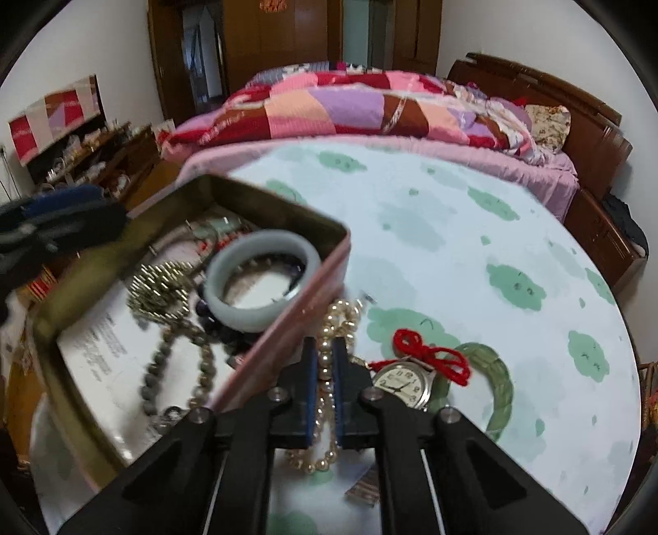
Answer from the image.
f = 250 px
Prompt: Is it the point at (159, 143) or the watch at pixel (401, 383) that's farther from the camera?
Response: the point at (159, 143)

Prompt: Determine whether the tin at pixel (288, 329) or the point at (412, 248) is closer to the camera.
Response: the tin at pixel (288, 329)

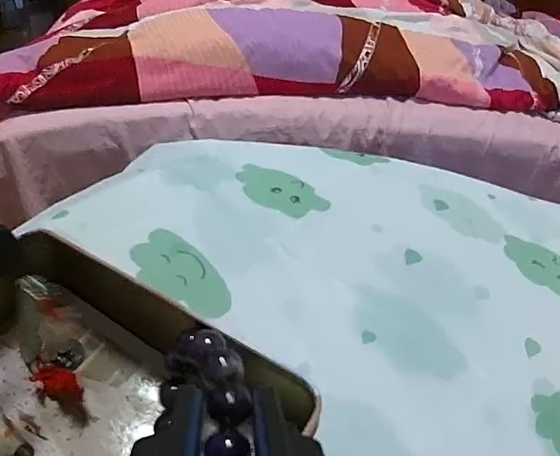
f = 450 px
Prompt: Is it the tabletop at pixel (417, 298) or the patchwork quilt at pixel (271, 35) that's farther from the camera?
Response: the patchwork quilt

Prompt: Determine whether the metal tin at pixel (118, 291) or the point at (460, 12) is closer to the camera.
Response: the metal tin at pixel (118, 291)

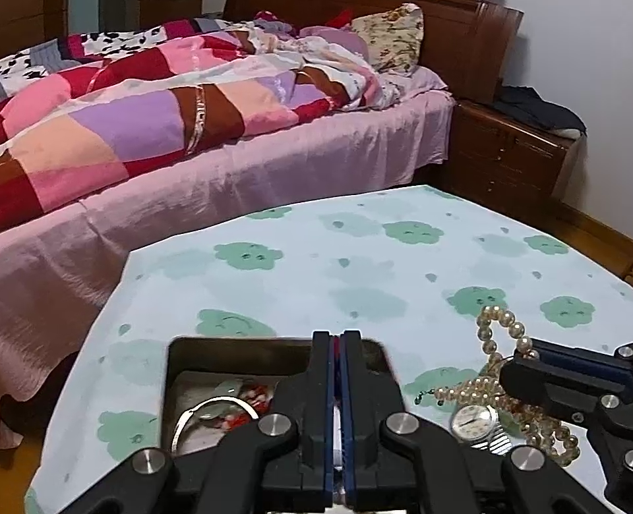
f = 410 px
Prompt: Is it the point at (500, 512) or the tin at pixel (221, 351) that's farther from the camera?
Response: the tin at pixel (221, 351)

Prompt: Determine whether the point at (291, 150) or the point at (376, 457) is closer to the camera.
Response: the point at (376, 457)

